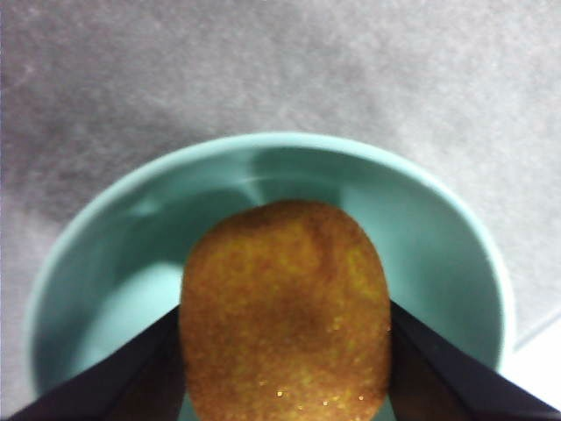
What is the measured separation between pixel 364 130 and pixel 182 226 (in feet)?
0.234

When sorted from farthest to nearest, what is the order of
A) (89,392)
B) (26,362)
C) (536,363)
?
(536,363) → (26,362) → (89,392)

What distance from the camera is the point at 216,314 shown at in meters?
0.089

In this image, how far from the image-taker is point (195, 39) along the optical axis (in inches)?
5.02

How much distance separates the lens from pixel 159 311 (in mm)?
145

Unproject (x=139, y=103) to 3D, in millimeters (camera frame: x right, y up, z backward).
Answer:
(-49, 36, -132)

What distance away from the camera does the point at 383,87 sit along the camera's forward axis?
0.451 feet

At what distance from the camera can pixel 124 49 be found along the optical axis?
0.416ft

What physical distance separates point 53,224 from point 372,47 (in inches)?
4.99

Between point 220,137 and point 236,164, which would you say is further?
point 220,137

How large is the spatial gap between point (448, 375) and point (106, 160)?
0.121 metres

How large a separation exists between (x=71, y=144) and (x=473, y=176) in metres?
0.144

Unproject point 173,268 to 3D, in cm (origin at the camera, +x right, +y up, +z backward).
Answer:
(-4.1, -2.1, -14.3)

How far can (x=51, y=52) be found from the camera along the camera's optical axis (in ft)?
0.411

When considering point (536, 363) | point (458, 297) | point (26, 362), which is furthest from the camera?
point (536, 363)

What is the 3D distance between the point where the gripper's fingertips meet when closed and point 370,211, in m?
0.042

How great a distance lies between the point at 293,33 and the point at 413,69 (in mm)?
43

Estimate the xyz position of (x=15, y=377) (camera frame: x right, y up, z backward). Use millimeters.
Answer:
(-110, -67, -161)

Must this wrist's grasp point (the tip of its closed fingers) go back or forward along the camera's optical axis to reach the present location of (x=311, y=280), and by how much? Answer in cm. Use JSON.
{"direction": "back", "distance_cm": 3.4}

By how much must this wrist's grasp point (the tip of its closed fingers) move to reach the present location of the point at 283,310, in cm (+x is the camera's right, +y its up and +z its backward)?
(-0.2, 0.7, 3.5)

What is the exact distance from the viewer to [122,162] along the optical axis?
138 mm

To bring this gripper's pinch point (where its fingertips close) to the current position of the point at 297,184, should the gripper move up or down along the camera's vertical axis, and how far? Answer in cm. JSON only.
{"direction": "up", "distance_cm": 3.8}

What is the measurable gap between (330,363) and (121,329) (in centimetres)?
7.6

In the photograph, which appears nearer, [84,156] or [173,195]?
[173,195]

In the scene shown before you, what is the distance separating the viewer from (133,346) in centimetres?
9.1

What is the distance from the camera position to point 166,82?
13.1 centimetres

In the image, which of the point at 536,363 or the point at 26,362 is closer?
the point at 26,362
